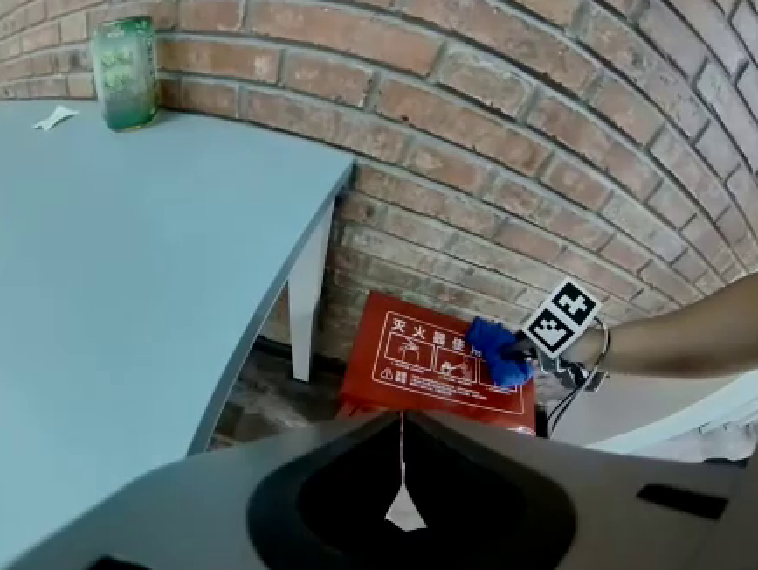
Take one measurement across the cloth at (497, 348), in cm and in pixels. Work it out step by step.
Physical size ≈ 14.3 cm
Edges: (478, 319), (520, 384)
Size in pixels = √((520 - 478)² + (384 - 319)²) = 77 px
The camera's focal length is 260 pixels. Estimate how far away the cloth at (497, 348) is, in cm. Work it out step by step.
Distance from the camera = focal length × physical size / size in pixels = 260 × 14.3 / 77 = 48.3 cm
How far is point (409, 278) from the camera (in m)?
0.523
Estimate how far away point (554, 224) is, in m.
0.391
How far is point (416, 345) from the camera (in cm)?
45.4
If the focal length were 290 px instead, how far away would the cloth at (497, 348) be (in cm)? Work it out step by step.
Distance from the camera = focal length × physical size / size in pixels = 290 × 14.3 / 77 = 53.9 cm
